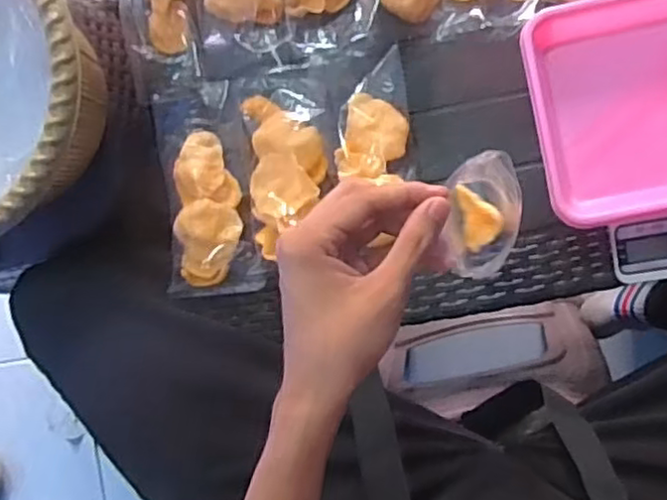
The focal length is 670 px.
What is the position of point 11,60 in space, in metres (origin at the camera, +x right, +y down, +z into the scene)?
(-0.276, -0.166, 0.630)

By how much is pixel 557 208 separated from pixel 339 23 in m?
0.264

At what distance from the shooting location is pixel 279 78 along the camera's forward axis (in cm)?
63.2

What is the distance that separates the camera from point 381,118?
0.599 m

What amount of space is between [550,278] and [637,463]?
0.178 metres

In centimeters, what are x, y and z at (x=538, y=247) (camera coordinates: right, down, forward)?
(19.1, -0.2, 59.9)

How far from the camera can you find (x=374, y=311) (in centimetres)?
36.2

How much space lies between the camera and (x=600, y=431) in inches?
20.55

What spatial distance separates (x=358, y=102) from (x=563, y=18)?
0.193 meters

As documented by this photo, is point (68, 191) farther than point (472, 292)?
Yes

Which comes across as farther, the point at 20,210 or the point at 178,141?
the point at 178,141

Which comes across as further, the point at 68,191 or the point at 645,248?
the point at 68,191

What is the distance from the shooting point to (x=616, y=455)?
51.2 cm

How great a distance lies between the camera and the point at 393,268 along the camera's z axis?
36.5 cm

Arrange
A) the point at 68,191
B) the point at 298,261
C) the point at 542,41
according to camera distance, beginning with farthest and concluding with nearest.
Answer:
the point at 68,191
the point at 542,41
the point at 298,261

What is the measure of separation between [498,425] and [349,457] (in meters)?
0.154

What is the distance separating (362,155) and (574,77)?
196 millimetres

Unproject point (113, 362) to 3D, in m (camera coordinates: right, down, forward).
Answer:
(-0.209, 0.110, 0.685)

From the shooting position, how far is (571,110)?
554mm

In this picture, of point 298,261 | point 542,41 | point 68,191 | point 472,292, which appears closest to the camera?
point 298,261

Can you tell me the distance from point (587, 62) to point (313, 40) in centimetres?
25.1

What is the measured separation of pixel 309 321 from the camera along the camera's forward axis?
362 mm

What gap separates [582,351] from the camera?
0.707 m
